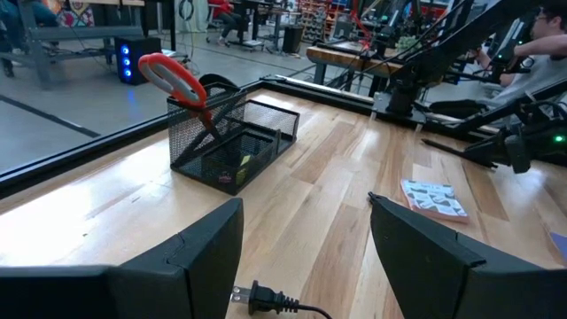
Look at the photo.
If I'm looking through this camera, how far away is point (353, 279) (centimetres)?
25.7 centimetres
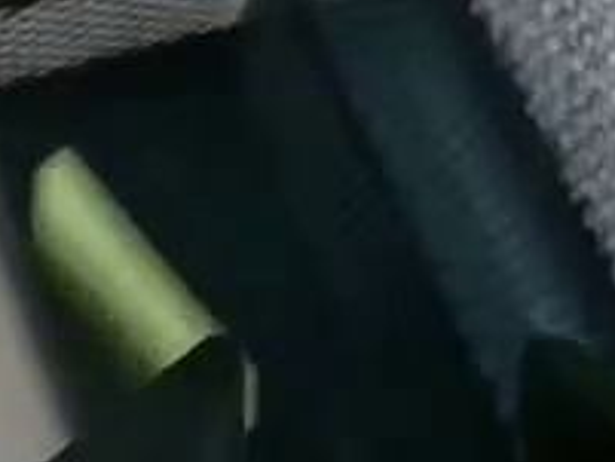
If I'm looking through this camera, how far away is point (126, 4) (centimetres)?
15.7 centimetres
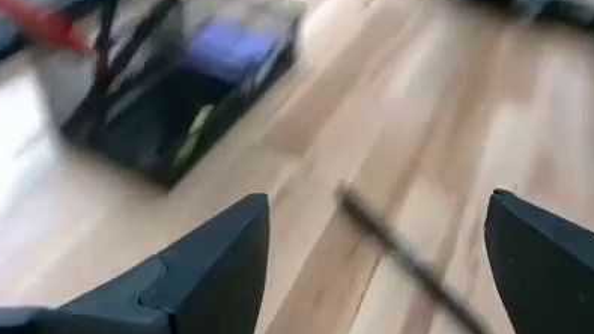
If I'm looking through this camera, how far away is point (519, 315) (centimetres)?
8.9 centimetres
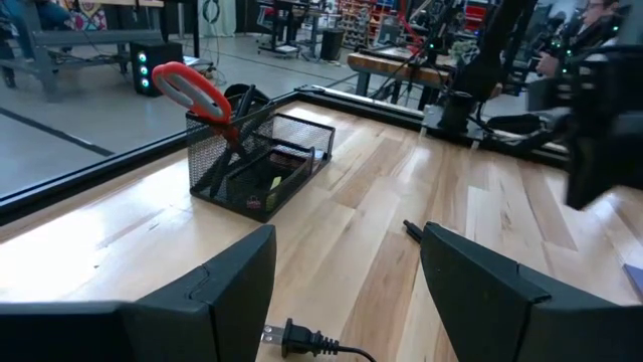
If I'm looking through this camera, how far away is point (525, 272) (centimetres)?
7.1 centimetres
